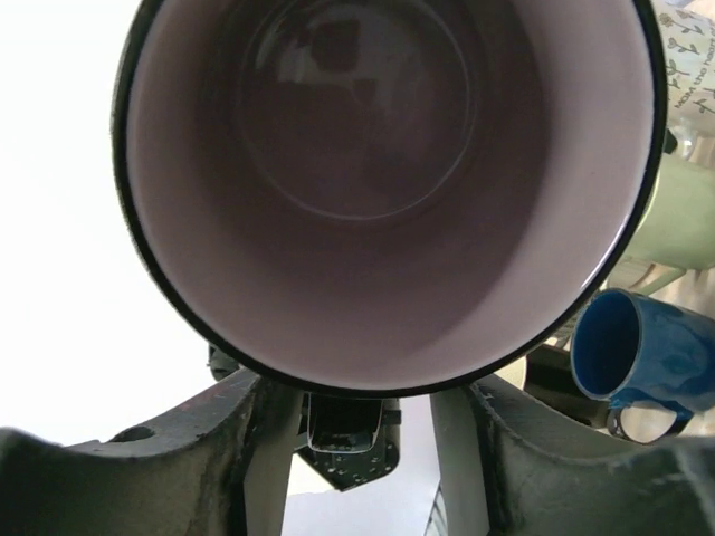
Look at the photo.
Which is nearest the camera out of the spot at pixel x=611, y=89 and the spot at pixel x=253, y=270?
the spot at pixel x=611, y=89
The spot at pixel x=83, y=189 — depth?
approx. 77.8 cm
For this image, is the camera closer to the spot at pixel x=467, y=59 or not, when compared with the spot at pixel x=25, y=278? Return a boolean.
true
